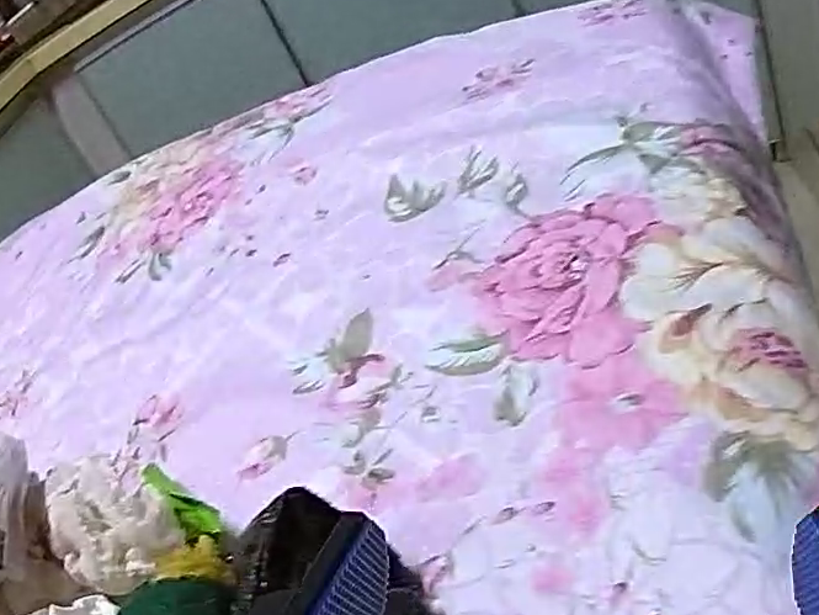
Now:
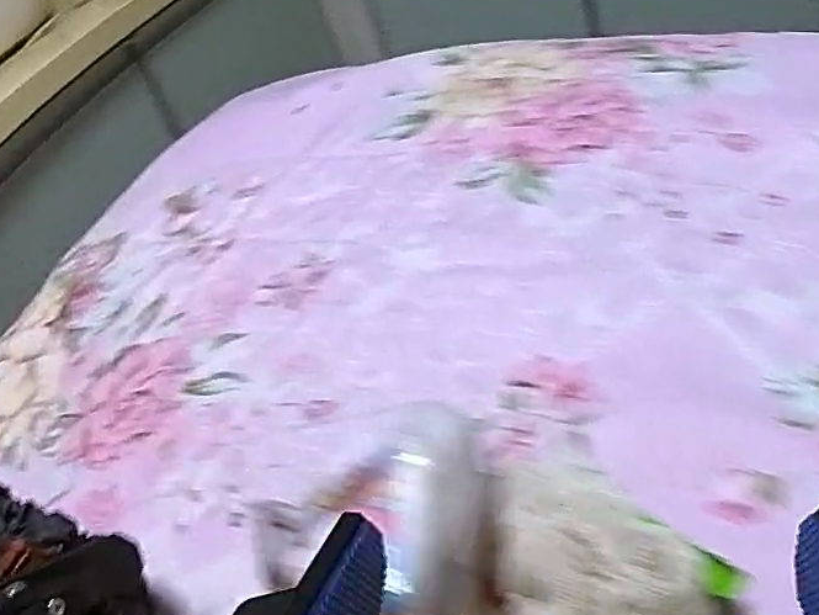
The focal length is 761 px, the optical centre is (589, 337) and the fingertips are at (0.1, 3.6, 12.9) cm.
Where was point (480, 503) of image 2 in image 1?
[23, 493]
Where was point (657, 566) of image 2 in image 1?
[137, 512]
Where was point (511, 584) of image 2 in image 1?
[58, 547]
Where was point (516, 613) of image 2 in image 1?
[68, 567]
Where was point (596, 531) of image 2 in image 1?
[97, 497]
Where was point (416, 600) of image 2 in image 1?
out of view
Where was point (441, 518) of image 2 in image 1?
out of view
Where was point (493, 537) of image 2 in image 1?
[42, 516]
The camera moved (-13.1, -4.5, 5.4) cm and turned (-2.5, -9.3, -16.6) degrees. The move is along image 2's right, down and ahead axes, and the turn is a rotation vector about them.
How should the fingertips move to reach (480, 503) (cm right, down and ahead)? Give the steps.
Same point in image 1: (23, 493)
Lens distortion: too large to triangulate
Estimated depth ≈ 16.5 cm
Right of the camera = (x − centre x) × depth ÷ focal length = (480 − 589) × 16.5 ÷ 761 = -2.4 cm
Down from the camera = (y − centre y) × depth ÷ focal length = (503 − 337) × 16.5 ÷ 761 = 3.6 cm
From the fingertips = (right, down, depth) − fingertips = (-2.4, 3.6, 16.5) − (0.1, 3.6, 12.9) = (-2.5, 0.0, 3.6) cm
Would the fingertips close on that exact spot? no
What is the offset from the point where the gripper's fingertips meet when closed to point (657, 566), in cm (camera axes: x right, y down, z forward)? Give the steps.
Same point in image 1: (137, 512)
Lens distortion: too large to triangulate
Estimated depth ≈ 16.9 cm
Right of the camera ≈ 1.6 cm
Down from the camera ≈ 5.3 cm
From the fingertips = (right, down, depth) − fingertips = (1.6, 5.3, 16.9) − (0.1, 3.6, 12.9) = (1.5, 1.7, 4.0) cm
Would the fingertips close on that exact spot? no
